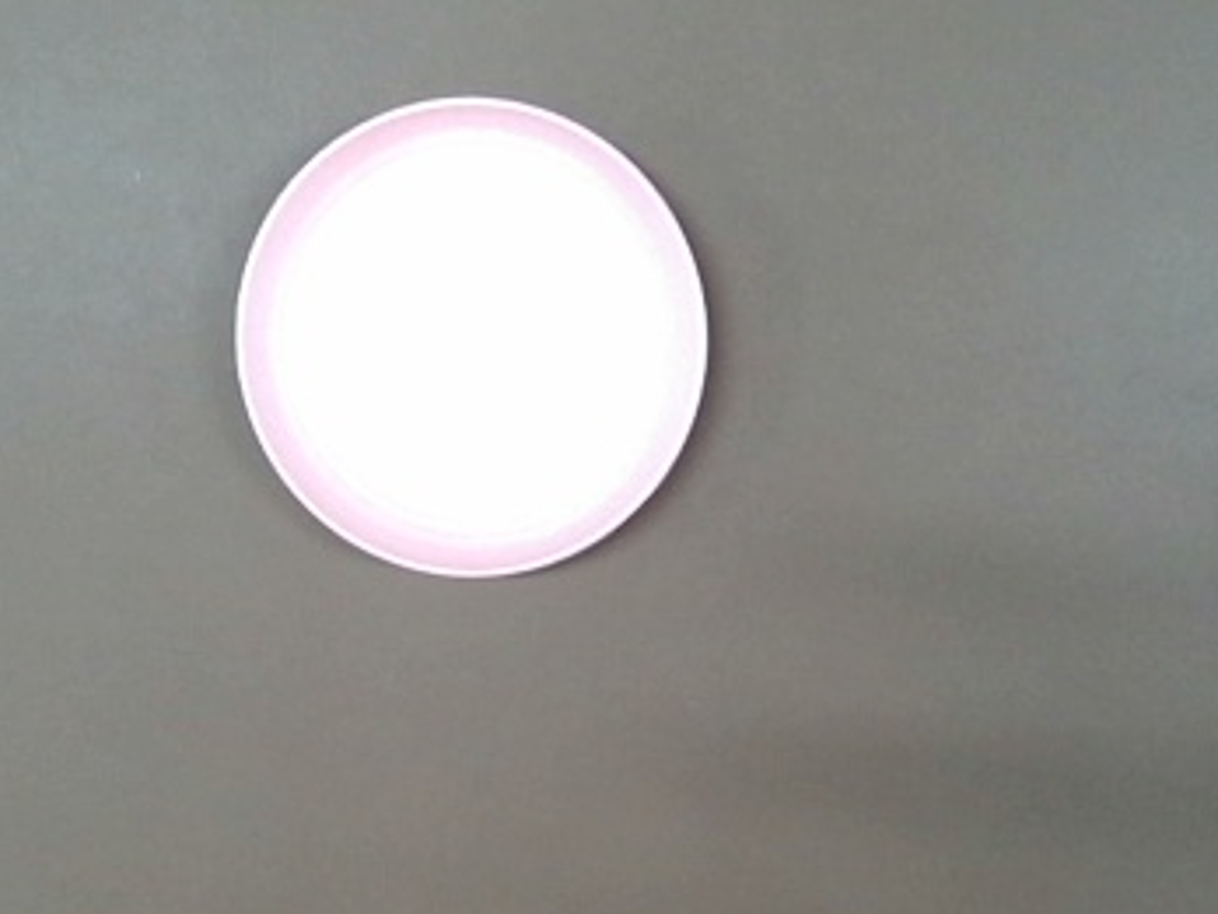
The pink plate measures 19.6 cm across.
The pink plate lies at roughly 58.5 cm from the camera.
